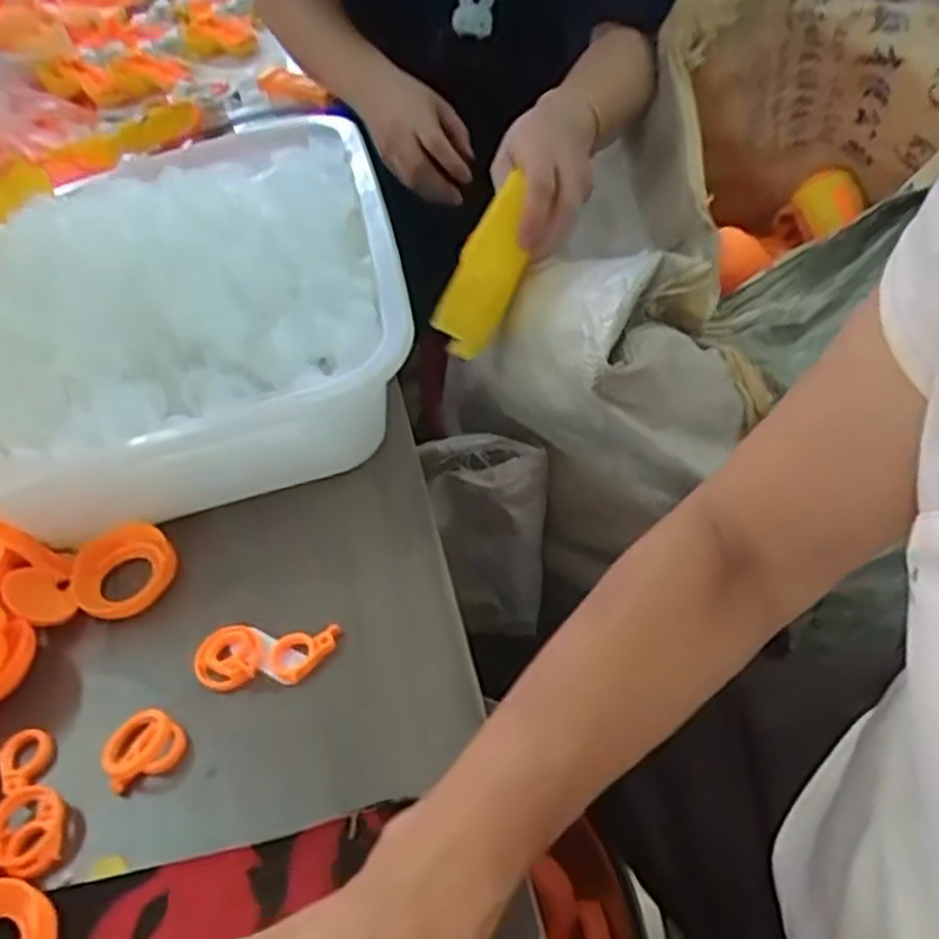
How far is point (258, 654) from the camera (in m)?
0.41
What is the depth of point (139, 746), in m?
0.38
